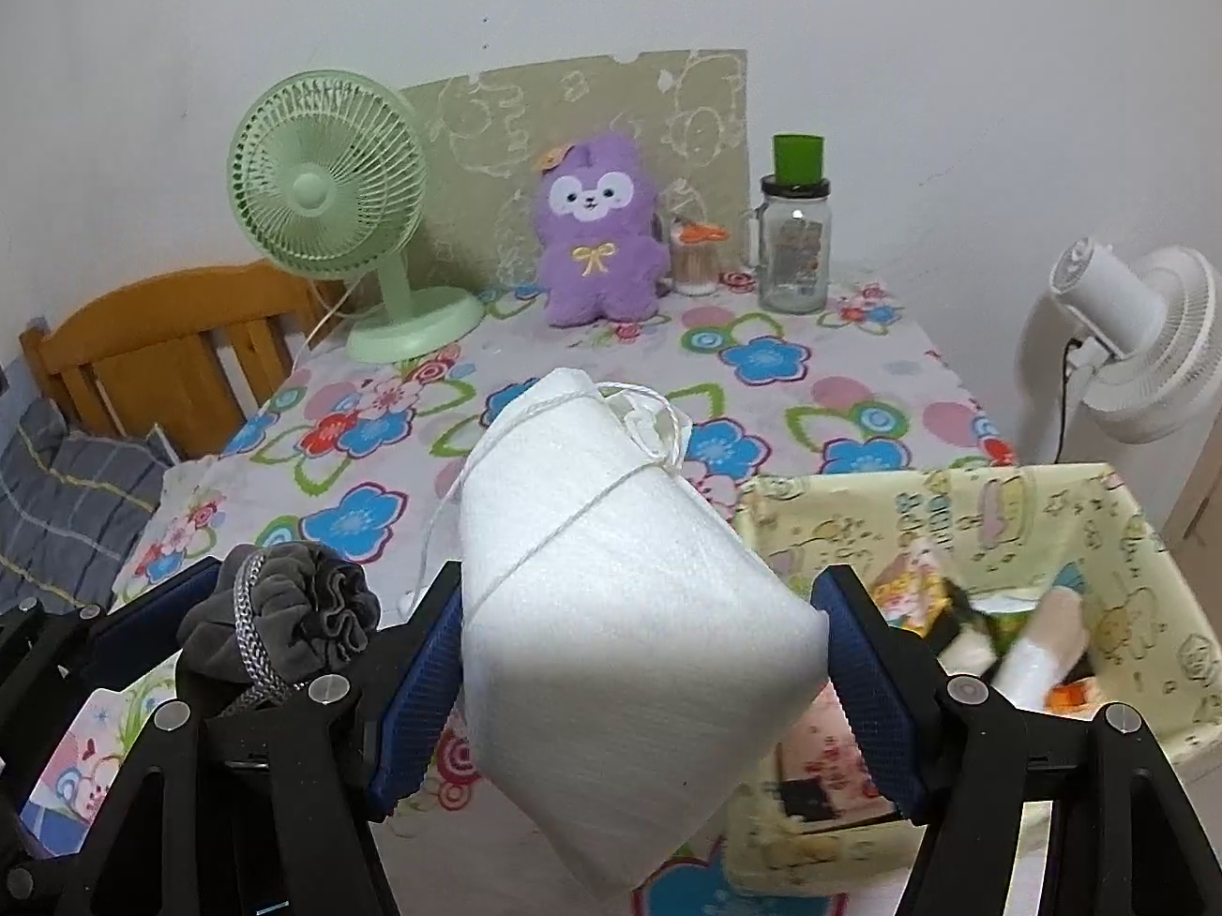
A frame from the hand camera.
[request] For a time-of-flight sensor at the lens, would the white drawstring pouch or the purple plush toy return its echo earlier? Answer the white drawstring pouch or the purple plush toy. Return JSON.
[reply] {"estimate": "the white drawstring pouch"}
[request] If the white drawstring pouch is ranked as less distant from the camera than the white fan seen at column 1139, row 322, is that ranking wrong or correct? Return JSON.
[reply] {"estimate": "correct"}
[request] If you widened the canvas to add room next to the white fan seen at column 1139, row 322 on the side away from the white drawstring pouch, which edge would you extend, left or right? Return JSON.
[reply] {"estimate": "right"}
[request] Is it accurate to tell a viewer of this photo that the purple plush toy sits on the right side of the green desk fan seen at column 326, row 182? Return JSON.
[reply] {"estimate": "yes"}
[request] If the purple plush toy and the green desk fan seen at column 326, row 182 swapped places, on which side of the purple plush toy would the green desk fan seen at column 326, row 182 then be in the image, right or left? Return JSON.
[reply] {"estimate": "right"}
[request] Assuming grippers parked at each side edge of the image and the closer one picks things up, will the right gripper pick up the white fan seen at column 1139, row 322? Return JSON.
[reply] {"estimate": "yes"}
